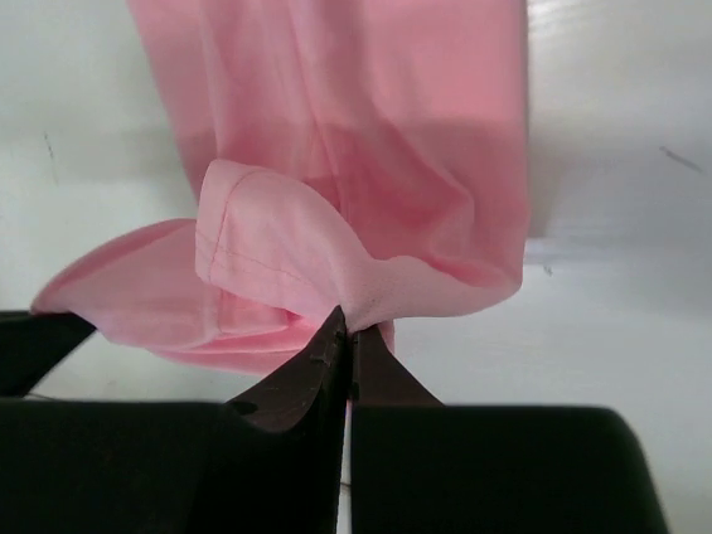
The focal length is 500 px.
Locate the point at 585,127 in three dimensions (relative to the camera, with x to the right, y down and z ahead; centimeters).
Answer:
(9.2, -5.6, 19.4)

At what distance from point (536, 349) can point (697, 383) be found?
0.07 meters

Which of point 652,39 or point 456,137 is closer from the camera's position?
point 652,39

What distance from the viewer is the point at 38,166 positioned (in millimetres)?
402

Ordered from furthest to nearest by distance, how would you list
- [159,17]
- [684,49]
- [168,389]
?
[168,389]
[159,17]
[684,49]

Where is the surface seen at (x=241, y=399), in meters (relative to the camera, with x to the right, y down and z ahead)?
(-0.018, 0.021, 0.081)

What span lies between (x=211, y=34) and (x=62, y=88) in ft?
0.52

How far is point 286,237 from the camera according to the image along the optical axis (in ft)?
0.57

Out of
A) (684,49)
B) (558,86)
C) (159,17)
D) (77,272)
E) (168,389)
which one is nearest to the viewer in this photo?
(684,49)

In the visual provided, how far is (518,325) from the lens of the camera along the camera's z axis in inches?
9.91

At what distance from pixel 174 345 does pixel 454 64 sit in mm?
168

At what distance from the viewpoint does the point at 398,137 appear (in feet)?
0.75

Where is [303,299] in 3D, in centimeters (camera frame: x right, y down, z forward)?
(-1.9, 1.1, 17.8)

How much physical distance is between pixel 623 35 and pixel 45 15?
33.8 centimetres

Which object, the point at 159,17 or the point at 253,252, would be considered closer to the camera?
the point at 253,252

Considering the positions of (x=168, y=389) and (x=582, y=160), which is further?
(x=168, y=389)

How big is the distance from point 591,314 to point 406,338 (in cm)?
10.5

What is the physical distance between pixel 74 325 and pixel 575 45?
0.852ft

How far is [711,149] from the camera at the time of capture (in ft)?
0.58

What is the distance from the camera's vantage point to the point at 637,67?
175 millimetres

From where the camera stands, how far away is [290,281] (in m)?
0.18

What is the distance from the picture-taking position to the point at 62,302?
0.796ft

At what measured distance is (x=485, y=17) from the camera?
7.44 inches
